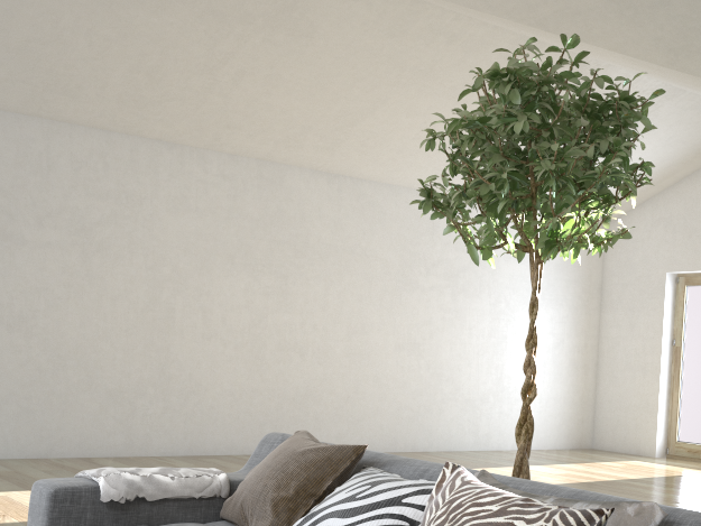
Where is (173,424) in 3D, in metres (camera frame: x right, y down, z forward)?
(-1.58, 1.45, 8.96)

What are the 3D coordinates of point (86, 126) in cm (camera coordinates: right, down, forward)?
(-218, -112, 869)

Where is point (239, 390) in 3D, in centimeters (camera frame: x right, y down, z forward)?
(-103, 120, 934)

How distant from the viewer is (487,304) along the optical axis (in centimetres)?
1107

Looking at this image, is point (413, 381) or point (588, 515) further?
point (413, 381)

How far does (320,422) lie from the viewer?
980 centimetres

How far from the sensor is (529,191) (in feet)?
9.94

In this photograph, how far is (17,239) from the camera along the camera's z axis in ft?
27.3

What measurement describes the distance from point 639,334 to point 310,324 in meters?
4.19

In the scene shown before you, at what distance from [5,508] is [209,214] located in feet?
13.1

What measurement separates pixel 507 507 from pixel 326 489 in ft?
3.29

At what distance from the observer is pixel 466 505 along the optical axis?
2.16m

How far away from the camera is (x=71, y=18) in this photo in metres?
7.44

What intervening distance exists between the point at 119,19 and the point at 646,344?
6.96 metres

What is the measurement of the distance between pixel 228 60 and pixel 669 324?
6070 mm

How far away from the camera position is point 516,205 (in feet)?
9.98

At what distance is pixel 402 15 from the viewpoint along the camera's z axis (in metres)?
7.88

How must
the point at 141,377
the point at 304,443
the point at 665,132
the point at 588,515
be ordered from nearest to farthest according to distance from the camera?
the point at 588,515
the point at 304,443
the point at 141,377
the point at 665,132

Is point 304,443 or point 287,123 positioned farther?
point 287,123

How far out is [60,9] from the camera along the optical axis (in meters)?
7.34

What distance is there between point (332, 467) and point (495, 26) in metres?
5.87

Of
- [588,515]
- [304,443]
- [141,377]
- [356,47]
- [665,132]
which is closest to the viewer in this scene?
[588,515]

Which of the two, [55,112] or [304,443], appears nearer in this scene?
[304,443]
